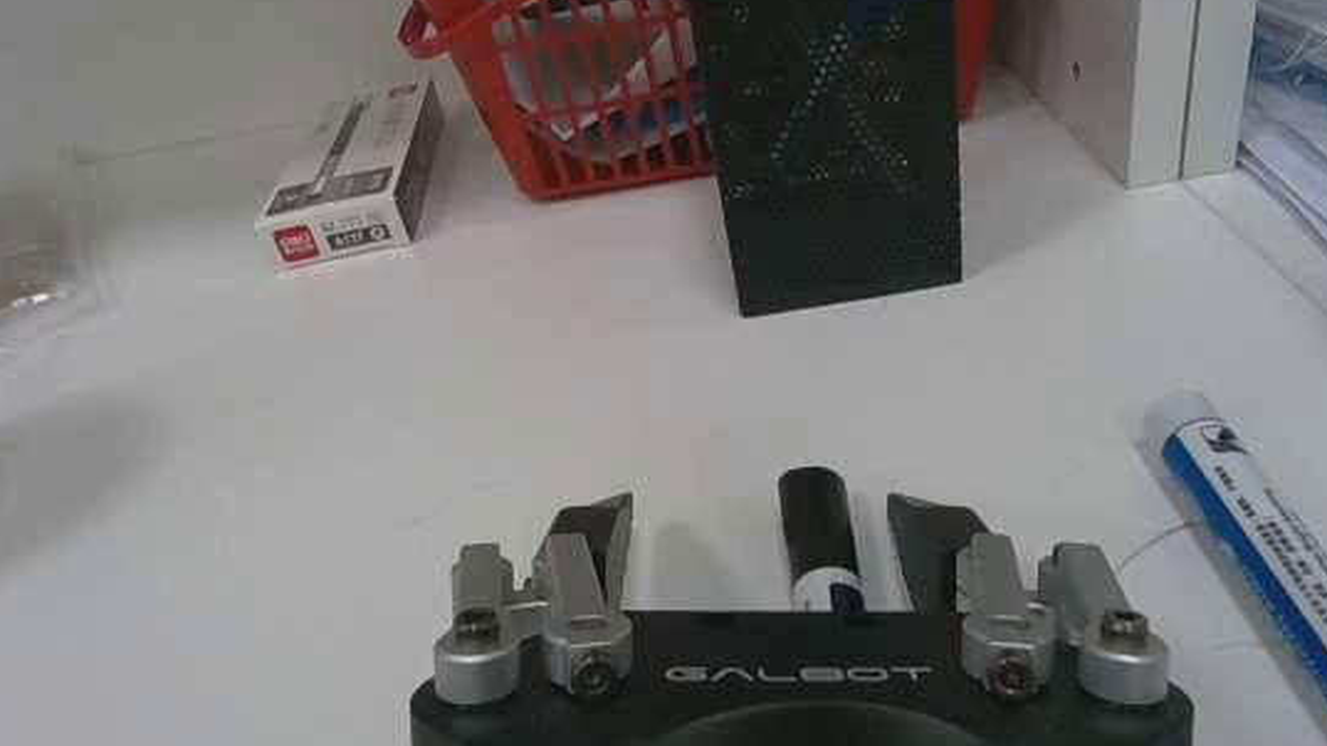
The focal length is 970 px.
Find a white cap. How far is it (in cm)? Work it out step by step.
Location: (1182, 408)
Opposite edges: (1145, 433), (1208, 399)
Apparent span = √((1208 - 1145)² + (433 - 399)²) = 72 px
Physical span ≈ 1.6 cm
Depth = focal length · physical span / apparent span = 970 · 1.6 / 72 = 21.6 cm
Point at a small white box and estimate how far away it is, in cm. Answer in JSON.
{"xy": [352, 188], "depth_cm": 39.7}
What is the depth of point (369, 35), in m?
0.53
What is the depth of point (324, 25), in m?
0.52
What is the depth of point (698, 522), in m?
0.24
